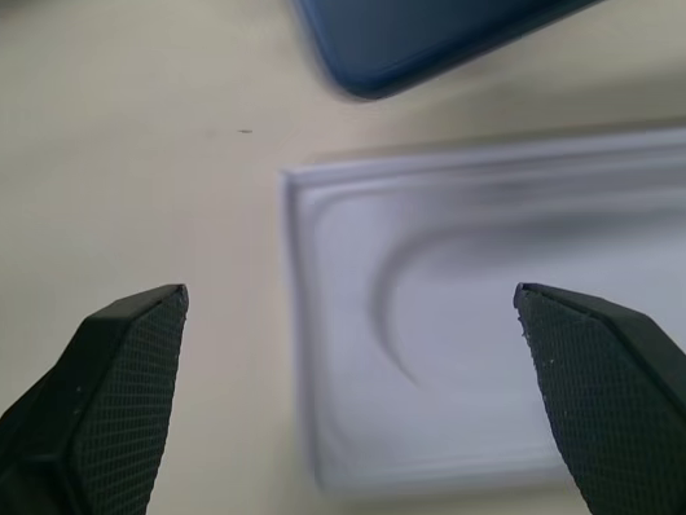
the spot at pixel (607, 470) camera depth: 73 mm.
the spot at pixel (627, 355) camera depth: 72 mm.
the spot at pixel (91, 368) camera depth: 63 mm.
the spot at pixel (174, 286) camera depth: 92 mm.
